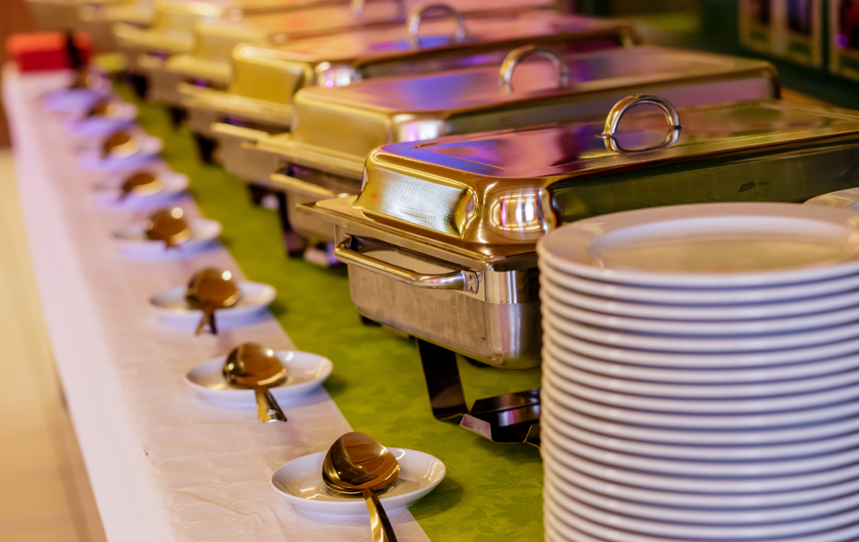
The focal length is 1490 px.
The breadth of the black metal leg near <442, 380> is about 0.03 m.
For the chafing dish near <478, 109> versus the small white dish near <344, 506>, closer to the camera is the small white dish.
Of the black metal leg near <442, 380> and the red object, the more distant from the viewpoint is the red object.
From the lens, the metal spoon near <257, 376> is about 1.50 m away.
